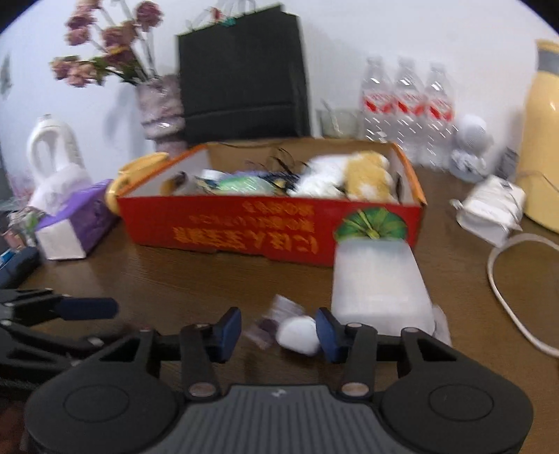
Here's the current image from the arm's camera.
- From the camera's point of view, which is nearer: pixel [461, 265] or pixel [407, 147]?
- Pixel [461, 265].
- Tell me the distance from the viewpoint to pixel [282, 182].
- Approximately 14.8 inches.
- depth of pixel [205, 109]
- Approximately 17.9 inches.
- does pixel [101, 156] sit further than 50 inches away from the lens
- No.
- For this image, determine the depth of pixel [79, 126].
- Approximately 28.8 inches.
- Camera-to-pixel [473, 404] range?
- Approximately 1.6 inches.
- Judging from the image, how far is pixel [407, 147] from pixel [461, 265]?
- Approximately 13.1 inches.
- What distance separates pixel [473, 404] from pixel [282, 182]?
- Approximately 14.4 inches.
